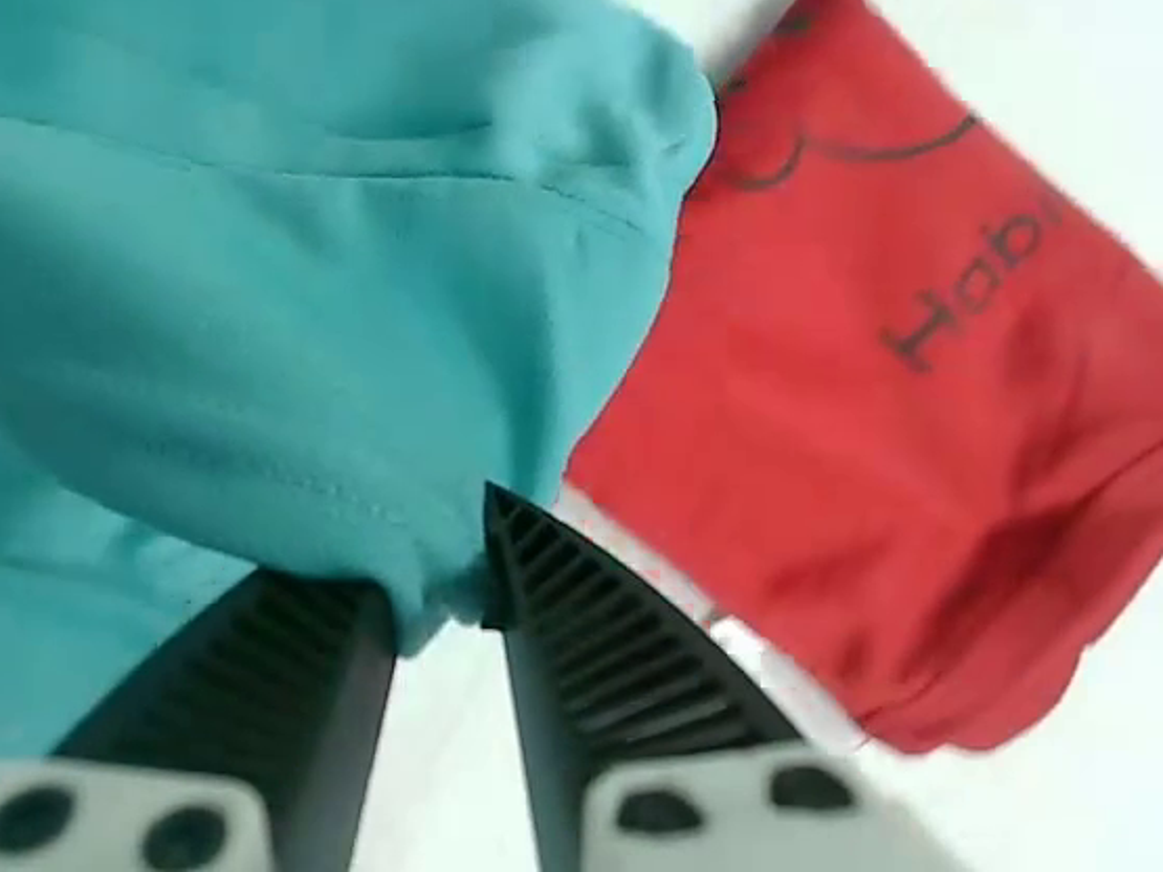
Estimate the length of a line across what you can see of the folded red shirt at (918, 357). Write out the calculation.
Physical size ≈ 13.6 cm
Opposite edges: (713, 602), (1060, 190)
Size in the image = √((1060 − 713)² + (602 − 190)²) = 539 px
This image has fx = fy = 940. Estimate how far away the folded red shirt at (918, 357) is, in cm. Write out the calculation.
Distance = focal length × physical size ÷ size in the image = 940 × 13.6 ÷ 539 = 23.7 cm
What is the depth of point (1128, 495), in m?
0.242
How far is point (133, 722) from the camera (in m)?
0.085
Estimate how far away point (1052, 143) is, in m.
0.260
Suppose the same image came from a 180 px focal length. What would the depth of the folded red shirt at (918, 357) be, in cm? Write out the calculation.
Distance = focal length × physical size ÷ size in the image = 180 × 13.6 ÷ 539 = 4.5 cm
